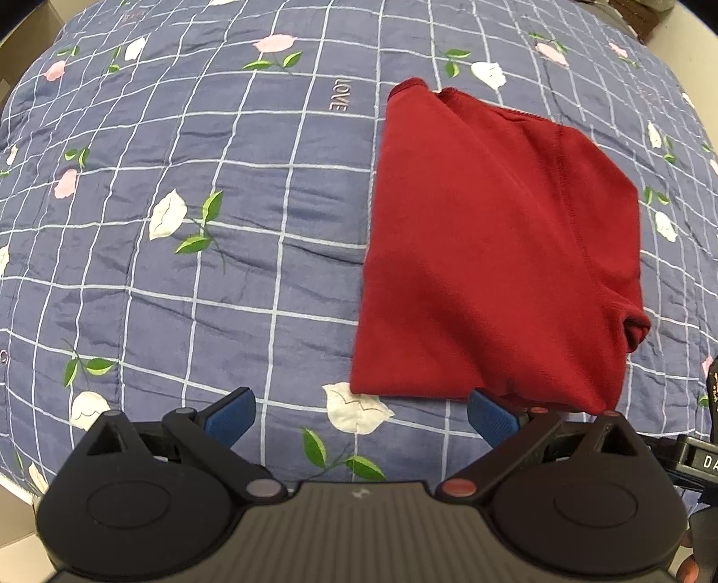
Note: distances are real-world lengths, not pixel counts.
straight-line distance the point at x=542, y=481 to the point at x=505, y=328: 0.145 m.
camera proximity the point at x=596, y=454 vs the blue checked floral bedspread at x=225, y=224: The point at x=596, y=454.
